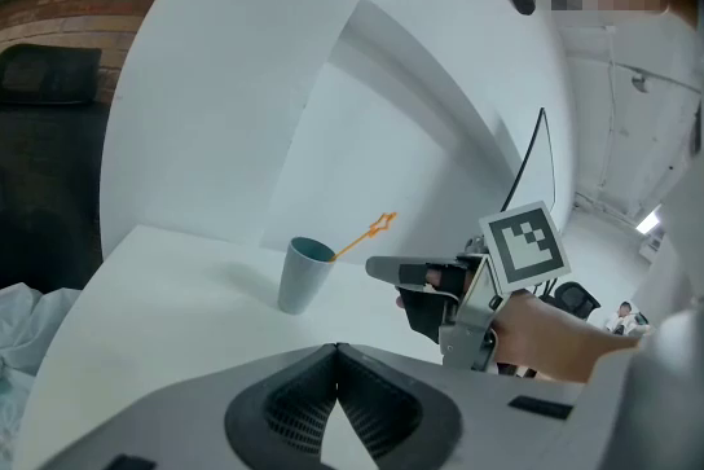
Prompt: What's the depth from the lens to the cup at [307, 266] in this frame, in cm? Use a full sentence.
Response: From where the picture was taken, the cup at [307, 266] is about 27.4 centimeters away.

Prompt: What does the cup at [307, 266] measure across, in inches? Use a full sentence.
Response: A gripper closing on the cup at [307, 266] needs an opening of about 2.5 inches.

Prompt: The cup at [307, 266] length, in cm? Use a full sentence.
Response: Measured along its longest side, the cup at [307, 266] is about 13.1 centimeters.

